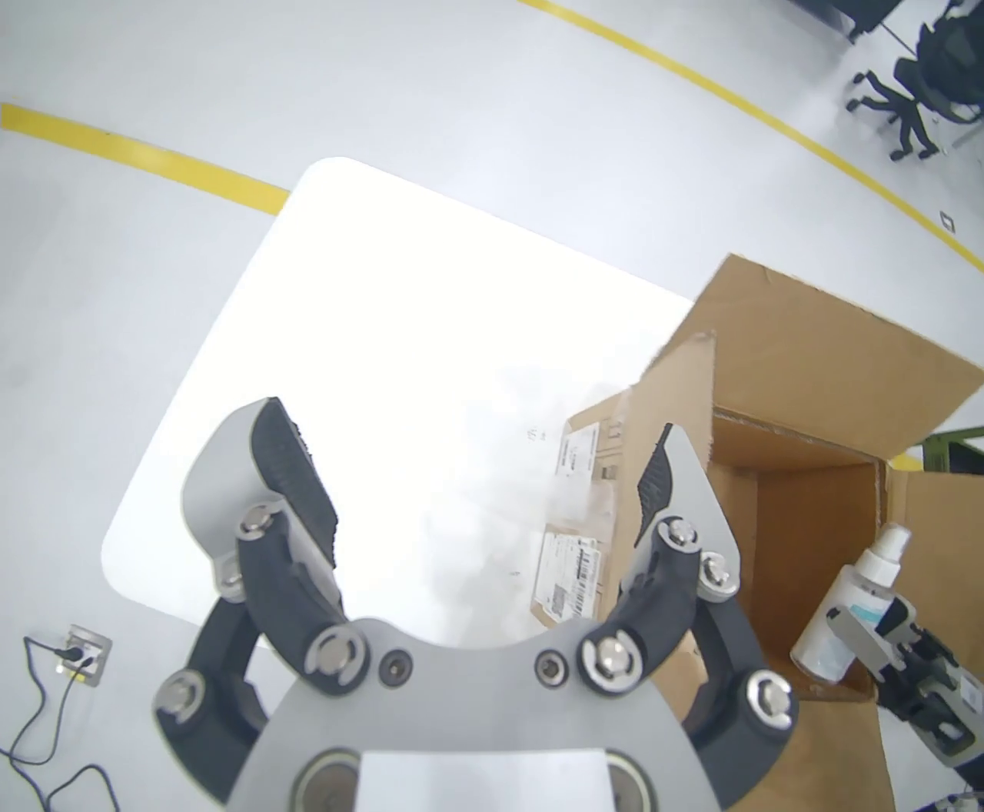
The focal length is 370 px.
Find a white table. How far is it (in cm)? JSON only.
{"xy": [369, 370], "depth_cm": 44.5}
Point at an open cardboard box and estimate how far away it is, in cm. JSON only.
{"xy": [799, 361], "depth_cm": 28.8}
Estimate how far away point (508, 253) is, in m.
0.510
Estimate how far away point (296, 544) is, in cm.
8.2
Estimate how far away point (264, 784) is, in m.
0.047
